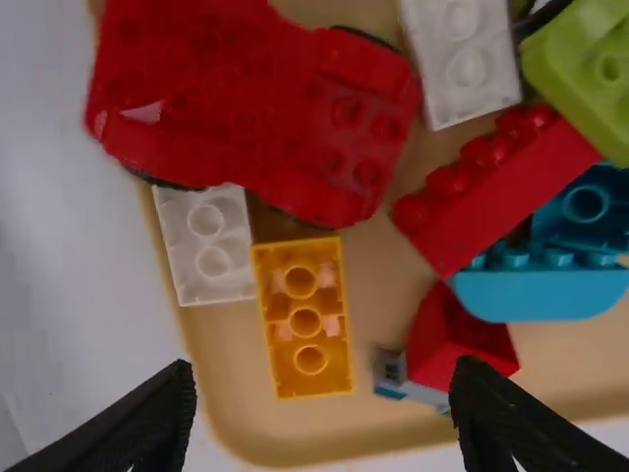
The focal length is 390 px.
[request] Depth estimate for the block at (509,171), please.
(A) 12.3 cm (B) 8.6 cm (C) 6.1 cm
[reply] A
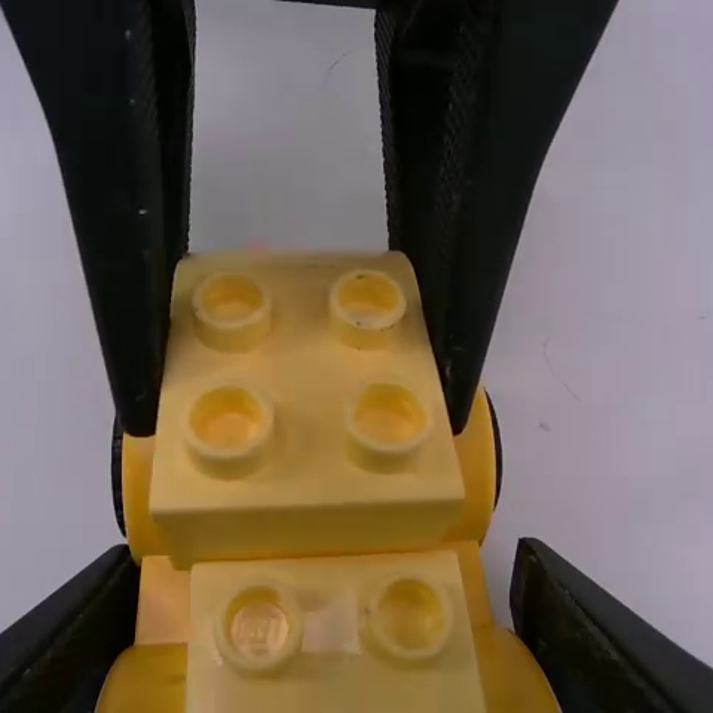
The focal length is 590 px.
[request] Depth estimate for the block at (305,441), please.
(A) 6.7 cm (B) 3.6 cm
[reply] A
